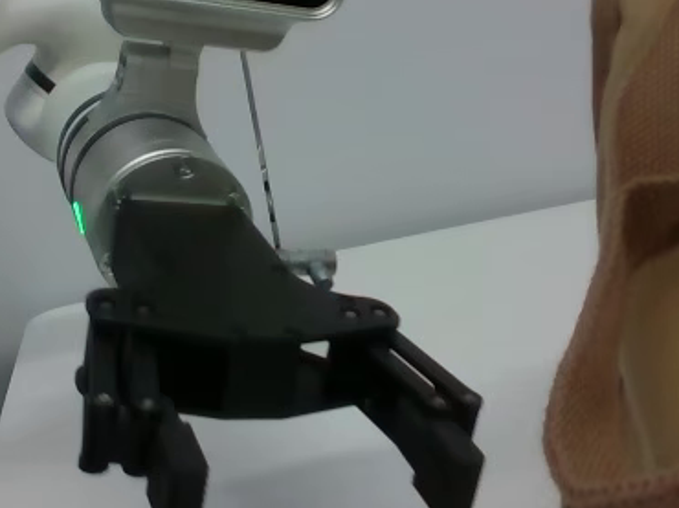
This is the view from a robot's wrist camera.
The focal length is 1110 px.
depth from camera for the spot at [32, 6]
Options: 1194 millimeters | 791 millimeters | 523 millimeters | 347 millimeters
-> 523 millimeters
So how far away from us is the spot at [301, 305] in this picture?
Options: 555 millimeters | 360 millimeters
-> 360 millimeters
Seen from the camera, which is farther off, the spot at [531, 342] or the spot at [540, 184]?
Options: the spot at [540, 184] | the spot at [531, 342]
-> the spot at [540, 184]
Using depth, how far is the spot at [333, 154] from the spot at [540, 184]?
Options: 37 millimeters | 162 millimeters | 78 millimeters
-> 162 millimeters
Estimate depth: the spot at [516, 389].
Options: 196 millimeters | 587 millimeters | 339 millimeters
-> 587 millimeters
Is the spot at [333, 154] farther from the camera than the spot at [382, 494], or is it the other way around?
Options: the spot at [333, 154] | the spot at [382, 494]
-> the spot at [333, 154]
